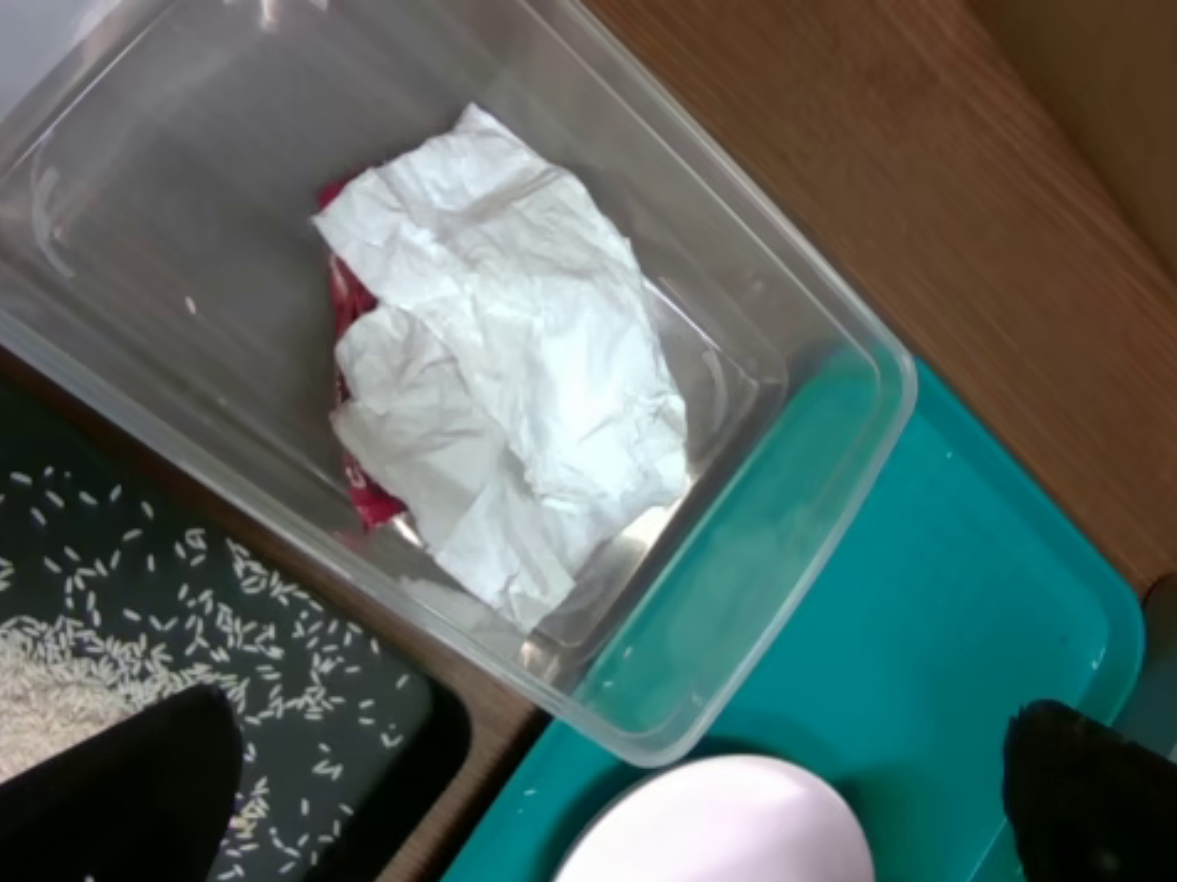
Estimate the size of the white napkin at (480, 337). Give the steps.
Actual span ~ 17.8 cm
Edge pixels: (356, 178), (627, 524)
Apparent span = sqrt((627 - 356)**2 + (524 - 178)**2) = 439 px
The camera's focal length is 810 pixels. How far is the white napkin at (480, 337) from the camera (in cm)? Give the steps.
Distance from the camera = focal length * actual span / apparent span = 810 * 17.8 / 439 = 32.8 cm
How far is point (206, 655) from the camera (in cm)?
31.7
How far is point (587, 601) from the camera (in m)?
0.369
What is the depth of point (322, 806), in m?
0.336
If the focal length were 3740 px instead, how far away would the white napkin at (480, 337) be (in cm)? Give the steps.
Distance from the camera = focal length * actual span / apparent span = 3740 * 17.8 / 439 = 151.6 cm
